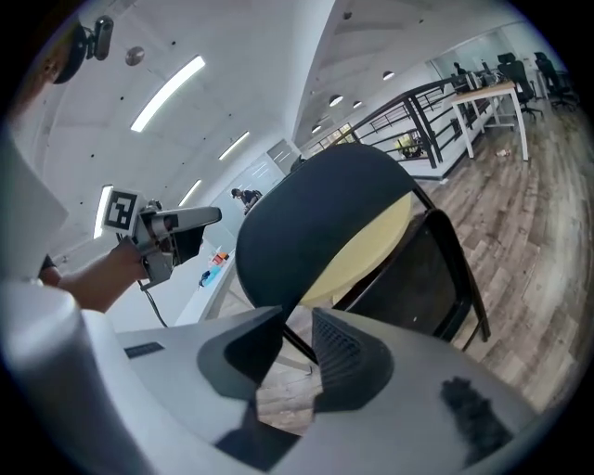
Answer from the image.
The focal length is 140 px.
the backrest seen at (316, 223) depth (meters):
0.27
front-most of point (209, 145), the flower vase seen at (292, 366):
no flower vase in view
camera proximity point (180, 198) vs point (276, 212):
point (276, 212)
